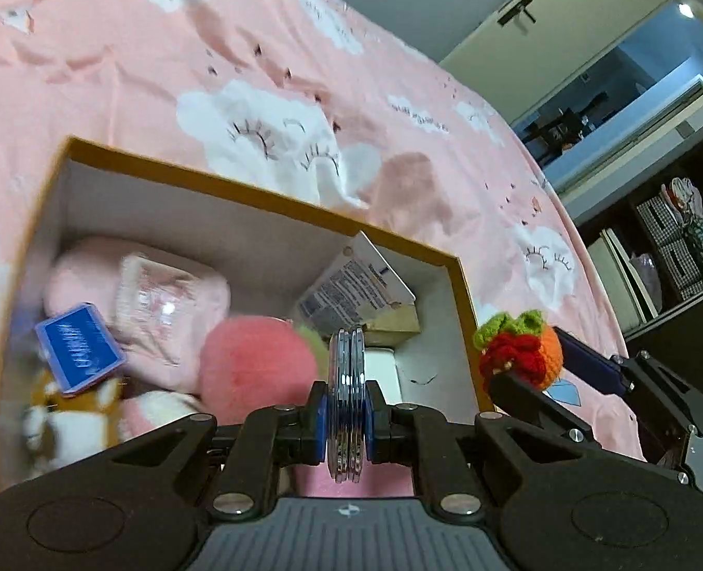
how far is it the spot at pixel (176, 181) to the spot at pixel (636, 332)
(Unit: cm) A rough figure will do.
211 centimetres

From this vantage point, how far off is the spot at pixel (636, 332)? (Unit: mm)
1590 millimetres

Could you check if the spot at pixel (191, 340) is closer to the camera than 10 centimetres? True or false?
false

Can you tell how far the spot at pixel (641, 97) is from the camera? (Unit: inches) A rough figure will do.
95 inches

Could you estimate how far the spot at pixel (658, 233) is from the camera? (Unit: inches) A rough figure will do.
64 inches

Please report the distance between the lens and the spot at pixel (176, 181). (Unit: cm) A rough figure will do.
19 centimetres

